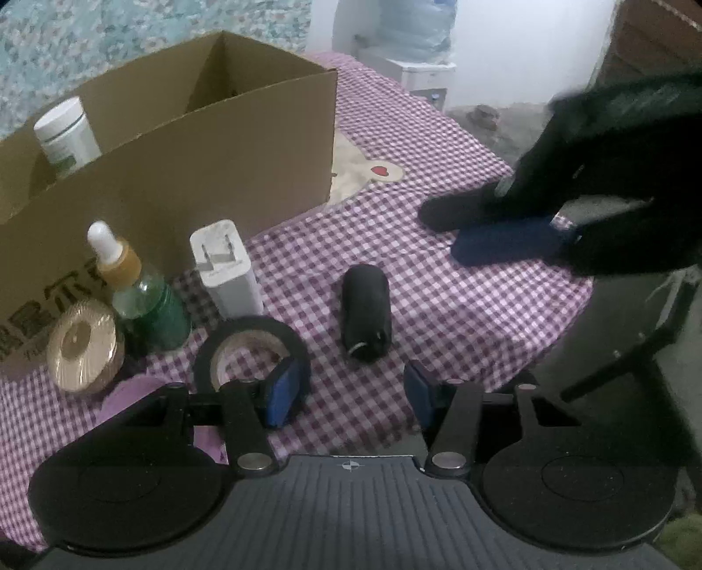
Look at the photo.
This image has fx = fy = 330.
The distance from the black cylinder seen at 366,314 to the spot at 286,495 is 137 millimeters.
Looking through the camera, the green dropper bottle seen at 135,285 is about 132 millimeters away.
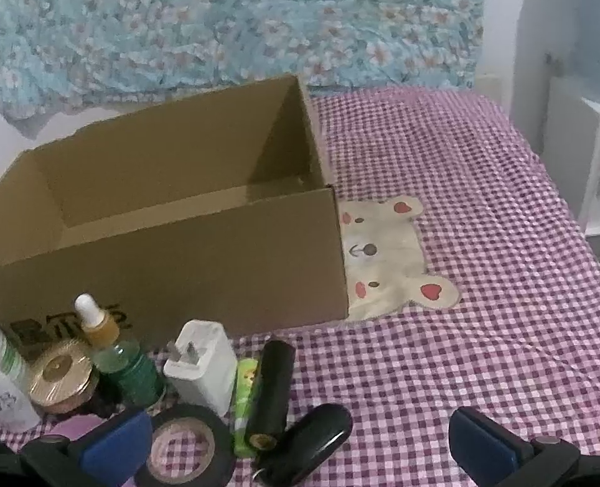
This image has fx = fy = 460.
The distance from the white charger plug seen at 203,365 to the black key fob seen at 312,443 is 76 millimeters.
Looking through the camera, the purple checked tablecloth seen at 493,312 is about 307 millimeters away.
